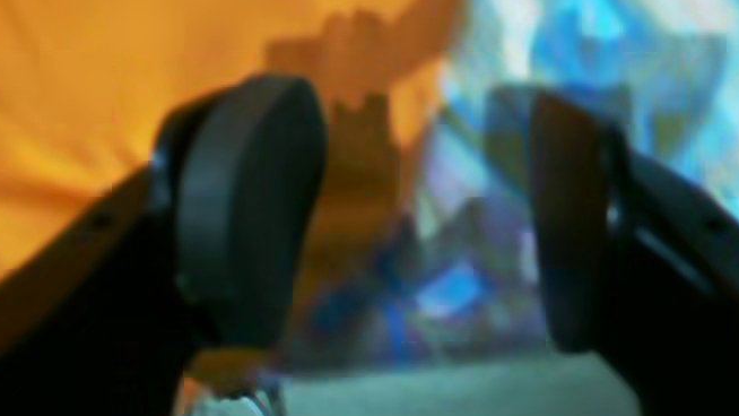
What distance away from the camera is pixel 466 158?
0.172 metres

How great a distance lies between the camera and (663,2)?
15.9cm

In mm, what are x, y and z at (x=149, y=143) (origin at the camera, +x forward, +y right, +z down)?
(171, -60, -18)

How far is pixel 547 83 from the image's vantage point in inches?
6.53

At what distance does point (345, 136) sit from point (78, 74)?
72 millimetres

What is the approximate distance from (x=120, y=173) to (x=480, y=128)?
0.329 feet

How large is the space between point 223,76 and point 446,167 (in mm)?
66

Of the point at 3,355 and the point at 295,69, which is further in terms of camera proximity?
the point at 295,69

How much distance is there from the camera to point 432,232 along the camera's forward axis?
7.02 inches

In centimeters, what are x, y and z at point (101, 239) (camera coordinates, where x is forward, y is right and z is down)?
(8.0, -3.4, 0.4)

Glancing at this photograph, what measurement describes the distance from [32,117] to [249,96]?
10.3 cm

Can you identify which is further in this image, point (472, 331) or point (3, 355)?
point (472, 331)

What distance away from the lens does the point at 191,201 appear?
0.083 meters

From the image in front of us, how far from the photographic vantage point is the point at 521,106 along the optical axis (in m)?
0.168

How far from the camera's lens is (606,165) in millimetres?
86

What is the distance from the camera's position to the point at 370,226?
17.7 centimetres

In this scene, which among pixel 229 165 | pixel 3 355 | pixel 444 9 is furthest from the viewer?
pixel 444 9

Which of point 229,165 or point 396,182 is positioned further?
point 396,182

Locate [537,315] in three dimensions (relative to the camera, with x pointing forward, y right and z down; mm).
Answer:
(186, 51, 32)

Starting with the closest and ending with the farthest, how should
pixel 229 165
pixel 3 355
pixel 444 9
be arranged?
pixel 3 355, pixel 229 165, pixel 444 9

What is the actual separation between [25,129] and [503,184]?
0.432 ft

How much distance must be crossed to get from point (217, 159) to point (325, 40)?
0.289 ft

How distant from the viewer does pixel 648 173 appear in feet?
0.284
